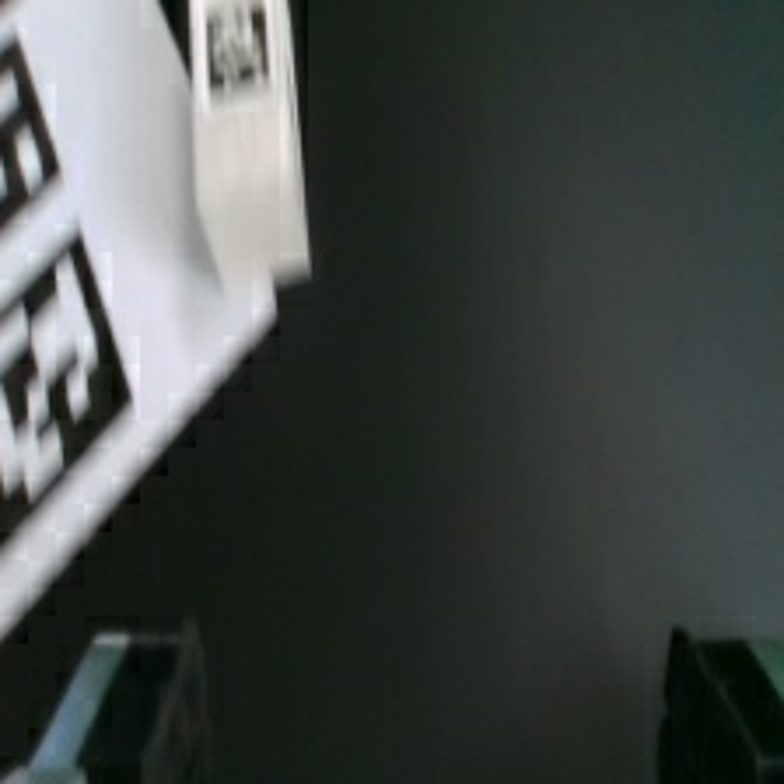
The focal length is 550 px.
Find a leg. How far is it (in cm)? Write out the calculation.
Location: (246, 141)
Edges: (193, 145), (297, 136)
Span in the image = sqrt((297 - 193)**2 + (145 - 136)**2) = 104 px
Physical span ~ 3.3 cm
Distance = focal length * physical span / span in the image = 550 * 3.3 / 104 = 17.5 cm
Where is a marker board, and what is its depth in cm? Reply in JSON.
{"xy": [71, 334], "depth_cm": 19.4}
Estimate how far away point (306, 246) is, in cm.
19.8
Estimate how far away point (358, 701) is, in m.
0.17
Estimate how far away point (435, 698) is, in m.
0.17
